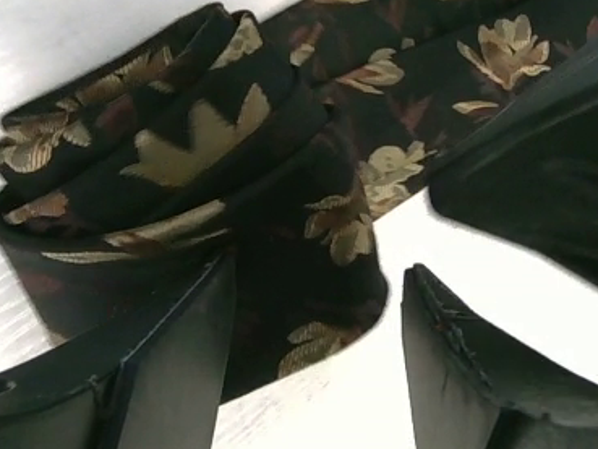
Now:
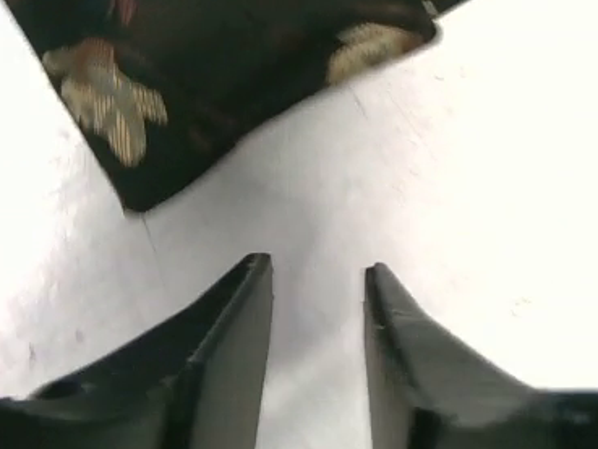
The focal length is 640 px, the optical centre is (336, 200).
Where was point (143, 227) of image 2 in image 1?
out of view
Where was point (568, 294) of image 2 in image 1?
out of view
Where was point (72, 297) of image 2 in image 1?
out of view
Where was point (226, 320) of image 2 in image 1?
on the gripper
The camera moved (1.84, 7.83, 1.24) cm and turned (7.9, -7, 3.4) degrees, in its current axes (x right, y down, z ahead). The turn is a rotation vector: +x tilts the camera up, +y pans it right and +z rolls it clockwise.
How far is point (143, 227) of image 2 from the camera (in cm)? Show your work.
Same point in image 1: out of view, so can't triangulate
Depth ≈ 16.8 cm
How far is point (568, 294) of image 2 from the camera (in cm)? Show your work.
Same point in image 1: out of view, so can't triangulate
Depth ≈ 21.0 cm
